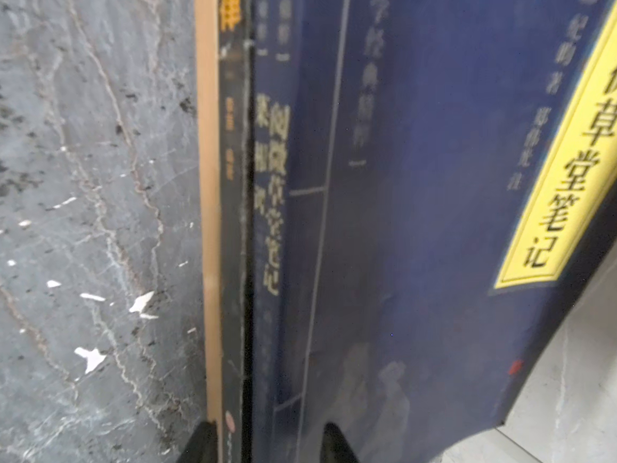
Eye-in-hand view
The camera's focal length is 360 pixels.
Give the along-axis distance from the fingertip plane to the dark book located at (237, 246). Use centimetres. 1.8 cm.
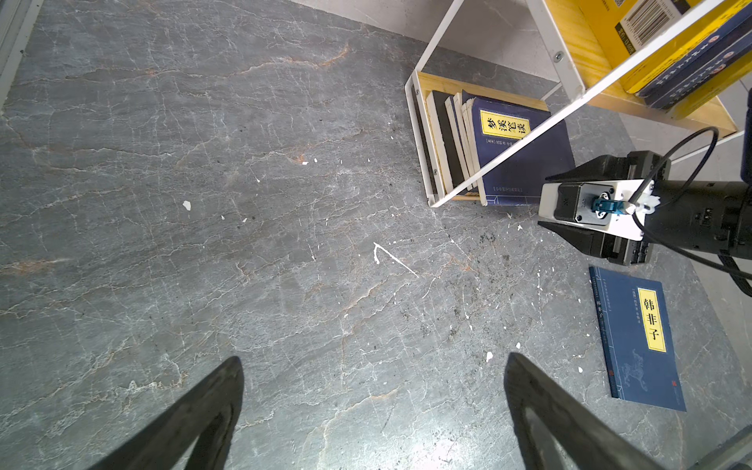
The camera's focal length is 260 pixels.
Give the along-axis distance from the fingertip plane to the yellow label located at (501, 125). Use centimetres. 30.8 cm.
